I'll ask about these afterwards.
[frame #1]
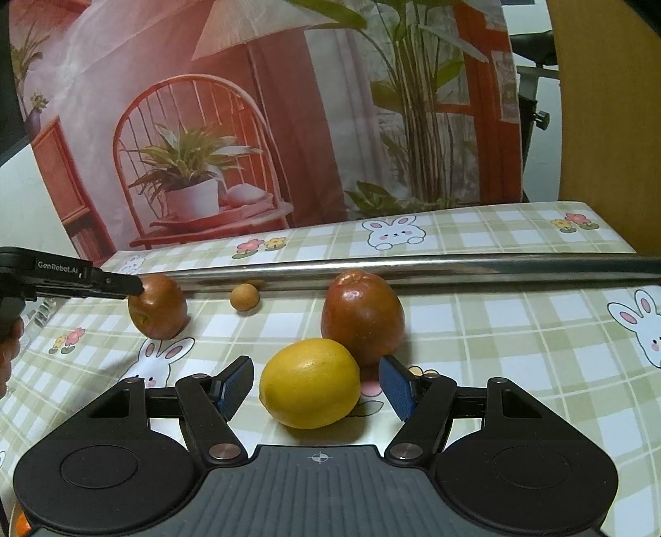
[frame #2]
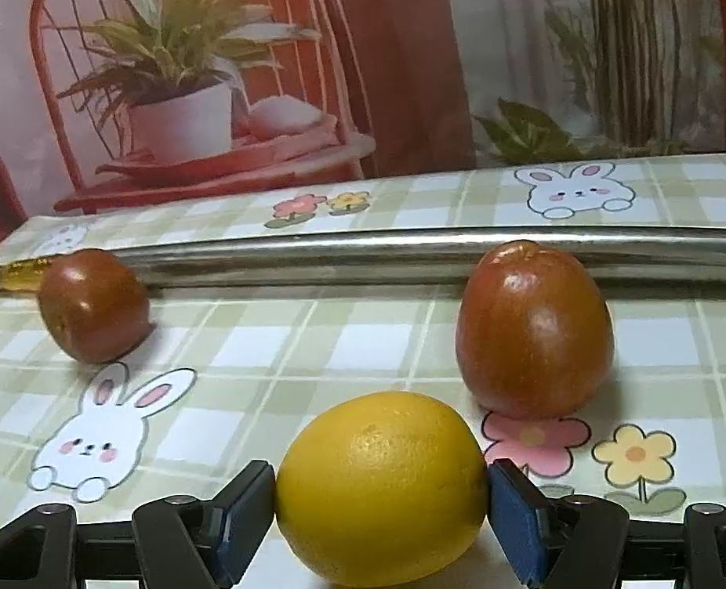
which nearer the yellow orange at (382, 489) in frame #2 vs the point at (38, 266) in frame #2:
The yellow orange at (382, 489) in frame #2.
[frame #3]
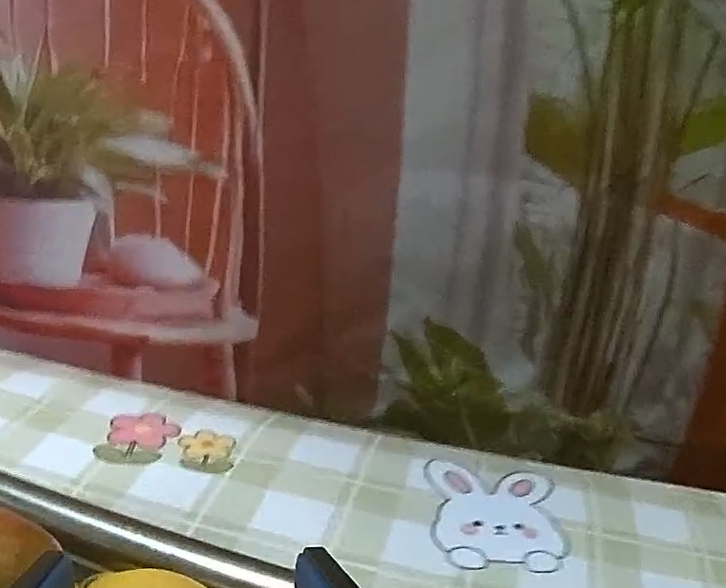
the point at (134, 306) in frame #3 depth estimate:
71.6 centimeters.
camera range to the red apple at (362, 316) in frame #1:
21.9 centimeters.
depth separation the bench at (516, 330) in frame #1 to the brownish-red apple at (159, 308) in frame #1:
7.2 centimeters.
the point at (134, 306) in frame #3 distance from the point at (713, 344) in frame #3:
60.2 centimeters.
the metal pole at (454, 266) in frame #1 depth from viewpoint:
28.2 centimeters.
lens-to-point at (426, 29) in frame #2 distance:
64.8 centimeters.
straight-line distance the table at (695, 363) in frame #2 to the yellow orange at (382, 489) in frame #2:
19.4 centimeters.
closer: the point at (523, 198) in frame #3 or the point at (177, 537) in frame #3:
The point at (177, 537) in frame #3.
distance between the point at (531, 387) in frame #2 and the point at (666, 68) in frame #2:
59.3 centimeters.
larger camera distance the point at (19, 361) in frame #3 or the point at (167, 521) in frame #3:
The point at (19, 361) in frame #3.
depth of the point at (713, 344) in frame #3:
66.5 centimeters.
